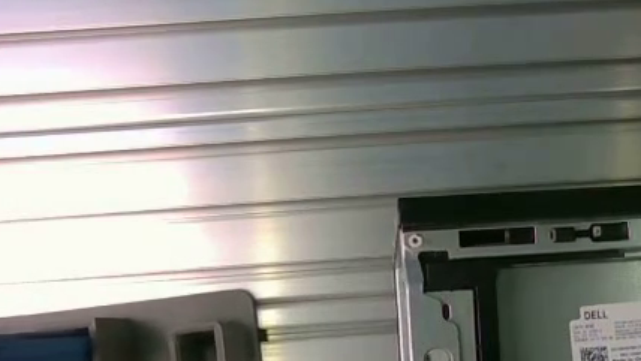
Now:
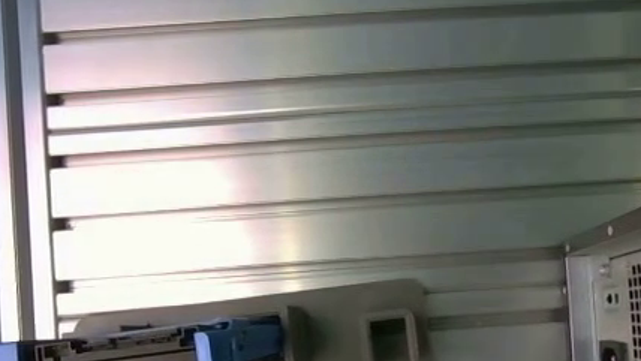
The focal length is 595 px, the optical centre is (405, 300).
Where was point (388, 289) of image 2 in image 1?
[217, 300]
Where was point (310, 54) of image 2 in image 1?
[143, 64]
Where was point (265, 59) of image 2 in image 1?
[98, 69]
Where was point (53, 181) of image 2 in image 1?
out of view
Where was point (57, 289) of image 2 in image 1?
out of view
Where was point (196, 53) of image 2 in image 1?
[29, 63]
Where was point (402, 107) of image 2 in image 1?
[234, 117]
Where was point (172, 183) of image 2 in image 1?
[5, 194]
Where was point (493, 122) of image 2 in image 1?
[327, 131]
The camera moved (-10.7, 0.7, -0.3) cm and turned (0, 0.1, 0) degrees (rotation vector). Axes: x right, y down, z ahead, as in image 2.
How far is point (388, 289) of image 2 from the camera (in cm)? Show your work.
In image 1: (217, 300)
Lens distortion: small
Without the rotation = (217, 300) rotated by (0, -0.1, 0) degrees = (216, 300)
Disparity in x = 216 − 388 = -172 px
Pixels from centre = 216 − 405 = -189 px
Depth = (focal length × move right − pixels from centre × move ahead) / disparity = (595 × (-10.7) − (-189) × (-0.3)) / (-172) = (-6366.5 − 56.7) / (-172) = -6423.2 / (-172) = 37.3 cm
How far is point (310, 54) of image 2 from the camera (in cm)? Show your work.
In image 1: (143, 64)
Lens distortion: small
Without the rotation = (143, 64) rotated by (0, -0.1, 0) degrees = (142, 64)
Disparity in x = 142 − 310 = -168 px
Pixels from centre = 142 − 405 = -263 px
Depth = (focal length × move right − pixels from centre × move ahead) / disparity = (595 × (-10.7) − (-263) × (-0.3)) / (-168) = (-6366.5 − 78.9) / (-168) = -6445.4 / (-168) = 38.4 cm
